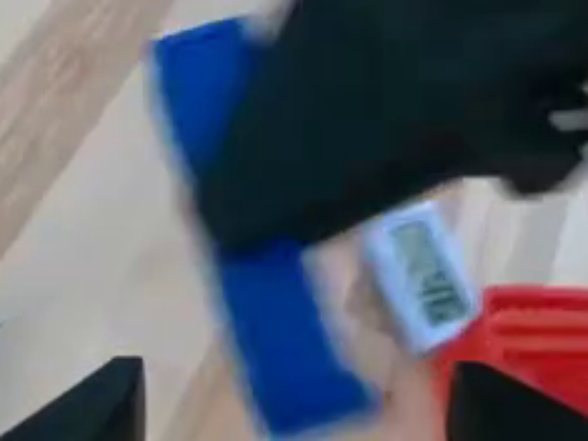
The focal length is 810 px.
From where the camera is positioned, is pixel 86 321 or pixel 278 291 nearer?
pixel 278 291

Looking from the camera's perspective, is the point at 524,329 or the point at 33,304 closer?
the point at 33,304

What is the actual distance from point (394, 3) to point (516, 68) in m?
0.018

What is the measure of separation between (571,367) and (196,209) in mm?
314

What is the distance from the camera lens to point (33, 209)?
1.046ft

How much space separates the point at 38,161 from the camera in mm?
327

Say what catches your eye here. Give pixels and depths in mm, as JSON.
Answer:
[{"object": "blue clock", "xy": [248, 289], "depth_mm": 111}]

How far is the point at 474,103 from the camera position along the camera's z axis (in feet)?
0.346

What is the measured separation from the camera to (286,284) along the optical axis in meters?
0.110

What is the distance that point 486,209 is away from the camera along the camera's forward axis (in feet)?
1.337

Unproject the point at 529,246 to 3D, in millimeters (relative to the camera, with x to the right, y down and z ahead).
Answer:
(114, 13, 408)

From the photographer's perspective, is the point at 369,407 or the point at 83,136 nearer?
the point at 369,407

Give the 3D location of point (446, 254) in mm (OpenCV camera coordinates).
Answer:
(68, 16, 372)

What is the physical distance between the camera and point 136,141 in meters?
0.348

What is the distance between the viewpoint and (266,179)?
11.0cm

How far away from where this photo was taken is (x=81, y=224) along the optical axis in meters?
0.324

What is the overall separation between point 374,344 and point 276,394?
25.1cm

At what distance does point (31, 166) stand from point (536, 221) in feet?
0.808
